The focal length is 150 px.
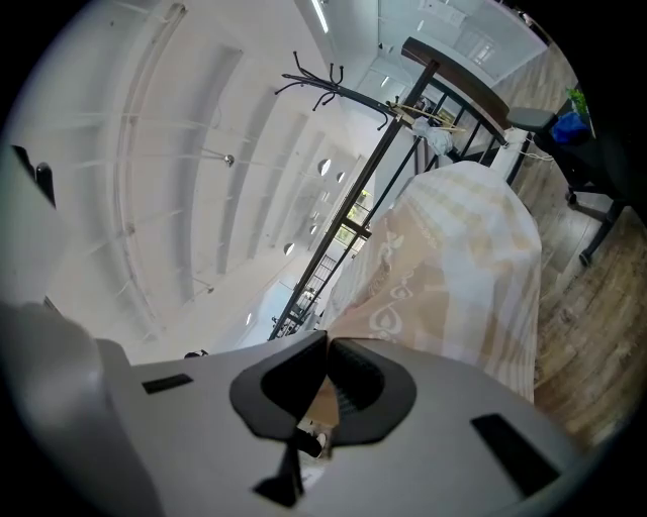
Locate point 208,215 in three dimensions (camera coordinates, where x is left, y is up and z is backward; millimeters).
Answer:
(2617, 920, -2847)

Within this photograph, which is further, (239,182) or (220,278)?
(220,278)

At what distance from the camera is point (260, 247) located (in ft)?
17.73

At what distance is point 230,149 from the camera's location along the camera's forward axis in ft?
7.97

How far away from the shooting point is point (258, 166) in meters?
3.35

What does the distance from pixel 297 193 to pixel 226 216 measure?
2764 mm

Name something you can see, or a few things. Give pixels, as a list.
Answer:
- cloth (455, 251)

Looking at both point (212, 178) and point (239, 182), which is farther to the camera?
point (239, 182)

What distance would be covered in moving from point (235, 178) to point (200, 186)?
91.3 centimetres

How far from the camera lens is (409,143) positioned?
6.081 feet

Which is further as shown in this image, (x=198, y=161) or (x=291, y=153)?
(x=291, y=153)

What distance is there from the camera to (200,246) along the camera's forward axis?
9.906 feet

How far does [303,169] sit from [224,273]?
436.4 centimetres

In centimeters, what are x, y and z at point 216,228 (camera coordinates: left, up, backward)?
(271.5, 69.9, -328.3)

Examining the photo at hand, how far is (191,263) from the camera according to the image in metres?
2.89

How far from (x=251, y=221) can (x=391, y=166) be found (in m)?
4.06

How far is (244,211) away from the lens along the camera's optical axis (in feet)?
12.71

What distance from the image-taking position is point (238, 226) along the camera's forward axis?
3.96 m
